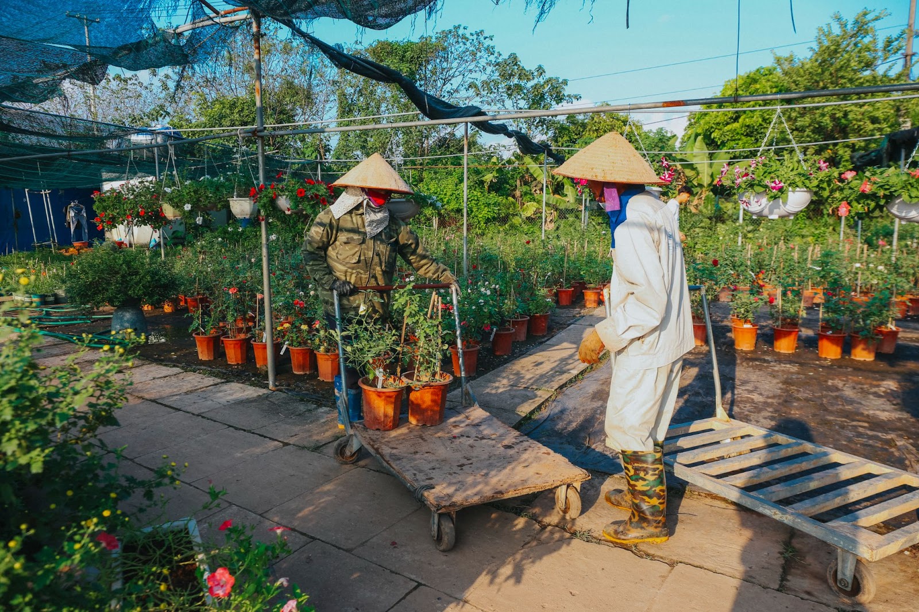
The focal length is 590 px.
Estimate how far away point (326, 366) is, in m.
6.00
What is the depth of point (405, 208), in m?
5.76
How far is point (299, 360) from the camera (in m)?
6.28
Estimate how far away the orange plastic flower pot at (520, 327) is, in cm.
766.8
